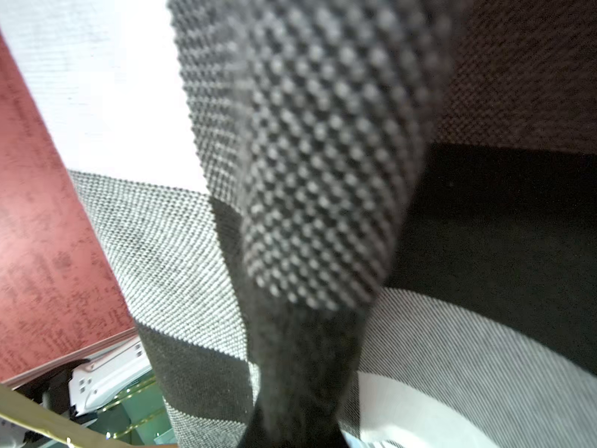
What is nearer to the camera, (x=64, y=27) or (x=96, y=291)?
(x=64, y=27)

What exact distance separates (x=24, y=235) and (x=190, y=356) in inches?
24.49

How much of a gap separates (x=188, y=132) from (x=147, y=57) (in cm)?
2.0

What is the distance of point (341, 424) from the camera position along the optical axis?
4.20 inches

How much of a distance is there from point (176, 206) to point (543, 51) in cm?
11.7

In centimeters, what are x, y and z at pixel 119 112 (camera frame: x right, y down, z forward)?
(-5.6, -3.3, 7.6)

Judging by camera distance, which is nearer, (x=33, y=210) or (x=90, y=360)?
(x=90, y=360)

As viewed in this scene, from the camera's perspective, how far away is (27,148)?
1.441 feet

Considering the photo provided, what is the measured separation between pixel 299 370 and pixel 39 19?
4.63 inches

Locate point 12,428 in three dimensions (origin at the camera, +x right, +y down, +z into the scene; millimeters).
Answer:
(-390, 259, 330)

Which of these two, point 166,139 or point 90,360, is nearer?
point 166,139

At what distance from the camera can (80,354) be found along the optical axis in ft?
2.060

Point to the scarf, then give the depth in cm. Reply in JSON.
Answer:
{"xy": [167, 252], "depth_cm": 9.6}

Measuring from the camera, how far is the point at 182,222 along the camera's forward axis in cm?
8.8

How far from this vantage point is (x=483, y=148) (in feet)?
0.272

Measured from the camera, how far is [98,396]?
0.372 m

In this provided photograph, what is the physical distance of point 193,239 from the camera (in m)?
0.090

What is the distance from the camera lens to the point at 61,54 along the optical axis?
7.1 centimetres
